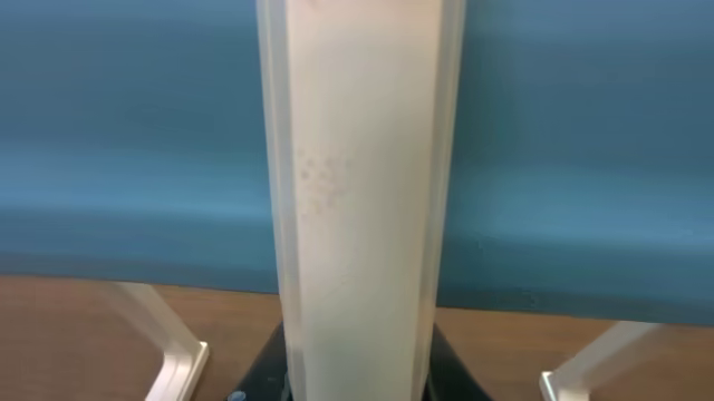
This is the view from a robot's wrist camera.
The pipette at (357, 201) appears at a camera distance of 5 cm.
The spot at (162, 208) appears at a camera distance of 8 cm.
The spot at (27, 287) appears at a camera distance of 36 cm.
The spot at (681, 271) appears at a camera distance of 8 cm.
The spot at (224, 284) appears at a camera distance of 9 cm.
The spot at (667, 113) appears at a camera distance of 7 cm.
